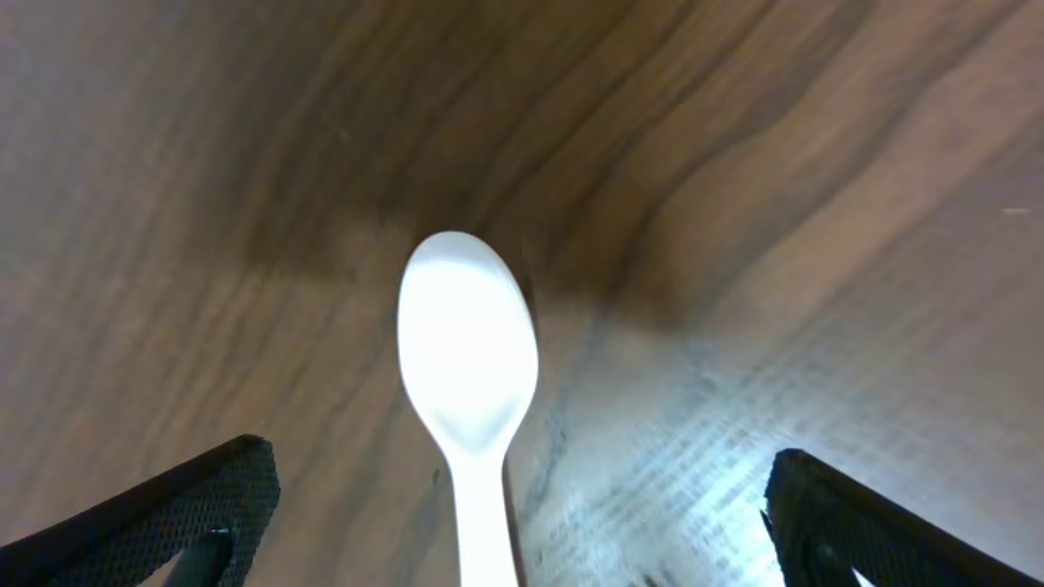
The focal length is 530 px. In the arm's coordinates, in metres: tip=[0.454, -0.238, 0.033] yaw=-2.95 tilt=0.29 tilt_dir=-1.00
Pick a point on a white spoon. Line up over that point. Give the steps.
White spoon: at (465, 325)
Where the gripper would land: (534, 409)
Gap right in the picture ≈ -0.016 m
Gap up in the picture ≈ 0.021 m
Picture right, in the arm's axes = (cos(yaw), sin(yaw)) = (cos(-2.95), sin(-2.95)) = (-0.982, -0.190)
Picture up, in the arm's axes = (-sin(yaw), cos(yaw)) = (0.190, -0.982)
Move = gap right × picture right + gap up × picture up = -0.016 × (-0.982, -0.190) + 0.021 × (0.190, -0.982) = (0.020, -0.018) m
Target = tip + move = (0.454, -0.238) + (0.020, -0.018) = (0.474, -0.256) m
Distance to move = √(0.020² + (-0.018)²) = 0.027 m
Lined up before the move (within 0.02 m)? 0.027 ≥ 0.02, so no
